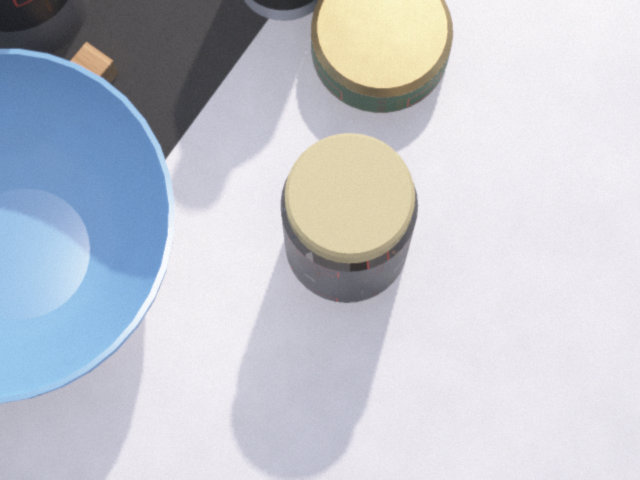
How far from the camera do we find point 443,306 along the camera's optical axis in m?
0.73

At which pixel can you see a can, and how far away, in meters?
[381, 50], 0.736 meters

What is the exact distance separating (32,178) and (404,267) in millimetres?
228

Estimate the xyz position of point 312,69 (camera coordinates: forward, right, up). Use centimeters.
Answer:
(77.1, -0.5, 10.5)

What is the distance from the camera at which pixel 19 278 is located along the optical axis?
73.3 cm

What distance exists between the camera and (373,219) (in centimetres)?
63.7

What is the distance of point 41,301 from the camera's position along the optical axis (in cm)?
72.9

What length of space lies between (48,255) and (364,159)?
21.1cm

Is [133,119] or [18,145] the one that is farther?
[18,145]

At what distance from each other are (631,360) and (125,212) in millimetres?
306

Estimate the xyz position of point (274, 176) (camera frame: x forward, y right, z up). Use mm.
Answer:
(753, -27, 38)

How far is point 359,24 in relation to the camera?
2.428 feet

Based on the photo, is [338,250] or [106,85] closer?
[338,250]

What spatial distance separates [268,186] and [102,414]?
16.6 centimetres

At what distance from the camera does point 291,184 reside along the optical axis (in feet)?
2.11

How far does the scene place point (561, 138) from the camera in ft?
2.49

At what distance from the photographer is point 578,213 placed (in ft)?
2.45
